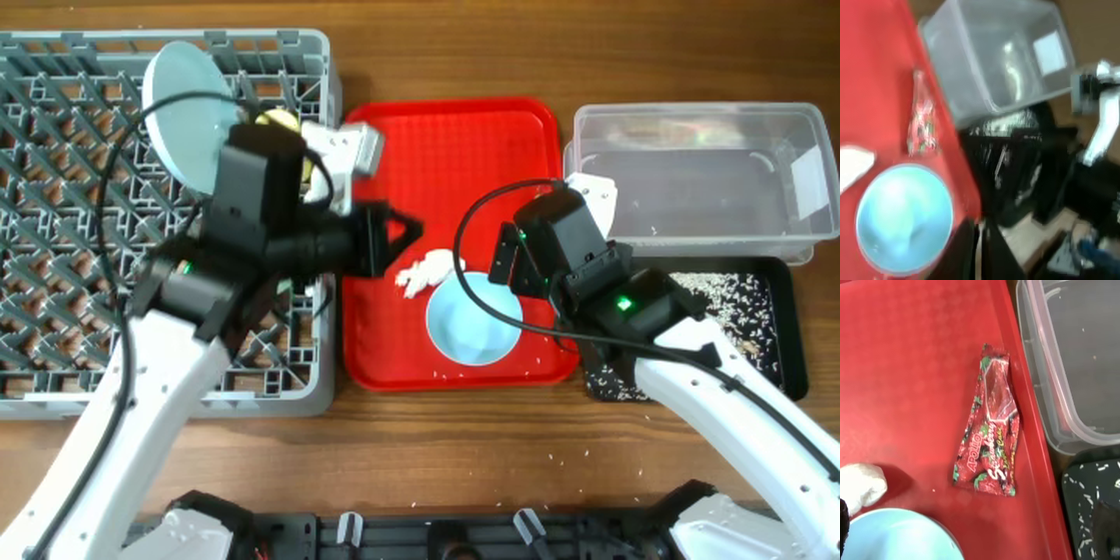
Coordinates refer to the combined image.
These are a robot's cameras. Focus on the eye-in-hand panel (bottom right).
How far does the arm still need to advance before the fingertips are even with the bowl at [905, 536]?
Looks like 8.9 centimetres.
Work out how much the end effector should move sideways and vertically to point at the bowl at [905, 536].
It needs 5.7 centimetres left and 11.9 centimetres down.
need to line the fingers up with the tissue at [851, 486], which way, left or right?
Left, that's it.
